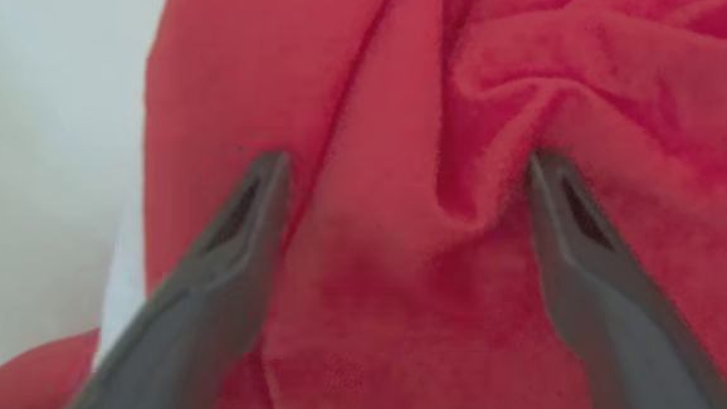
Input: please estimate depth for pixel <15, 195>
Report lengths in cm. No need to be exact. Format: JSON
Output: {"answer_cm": 15}
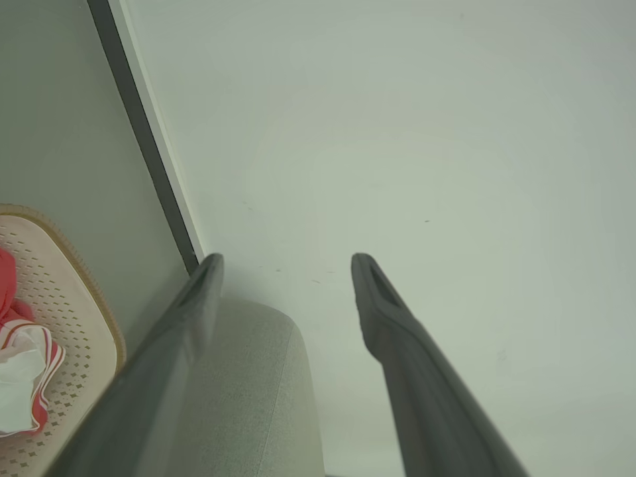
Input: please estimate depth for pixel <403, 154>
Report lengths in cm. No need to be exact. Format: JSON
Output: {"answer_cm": 60}
